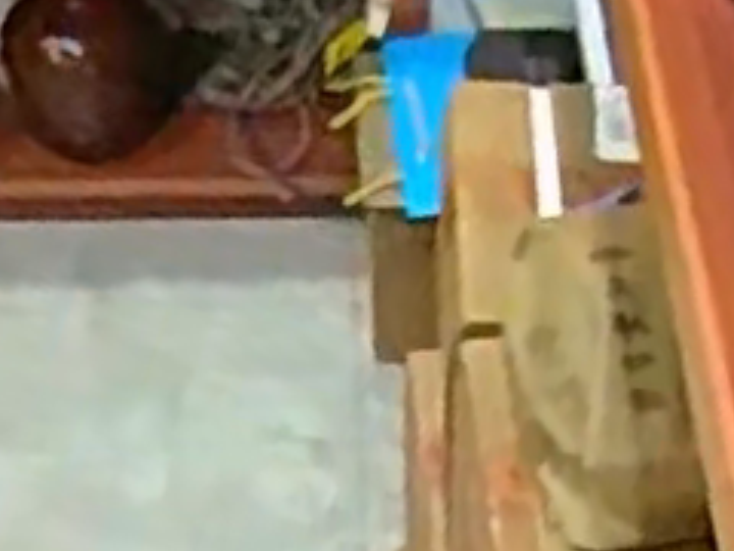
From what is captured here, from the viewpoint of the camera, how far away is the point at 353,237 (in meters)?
2.14

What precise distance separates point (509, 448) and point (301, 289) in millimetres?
1071

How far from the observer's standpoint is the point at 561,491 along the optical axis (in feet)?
3.34

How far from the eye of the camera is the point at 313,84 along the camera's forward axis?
7.037 feet

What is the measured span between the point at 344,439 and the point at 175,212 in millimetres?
343

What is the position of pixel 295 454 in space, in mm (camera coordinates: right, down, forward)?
(-76, 190, 2012)

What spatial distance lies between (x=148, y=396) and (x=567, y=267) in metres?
1.07

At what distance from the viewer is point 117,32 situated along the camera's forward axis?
2.11 meters

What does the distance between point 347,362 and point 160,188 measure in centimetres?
29.9

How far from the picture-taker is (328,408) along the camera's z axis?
6.845ft

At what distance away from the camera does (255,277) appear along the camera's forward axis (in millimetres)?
2144

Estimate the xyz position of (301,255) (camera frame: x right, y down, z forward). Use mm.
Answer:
(-72, -22, 2148)

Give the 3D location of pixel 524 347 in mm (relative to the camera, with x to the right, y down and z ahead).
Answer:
(86, 39, 1024)

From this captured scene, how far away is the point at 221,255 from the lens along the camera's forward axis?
7.079 ft

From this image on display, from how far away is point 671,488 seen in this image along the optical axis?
38.30 inches

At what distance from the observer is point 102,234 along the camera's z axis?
2175 millimetres

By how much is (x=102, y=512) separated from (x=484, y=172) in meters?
0.82
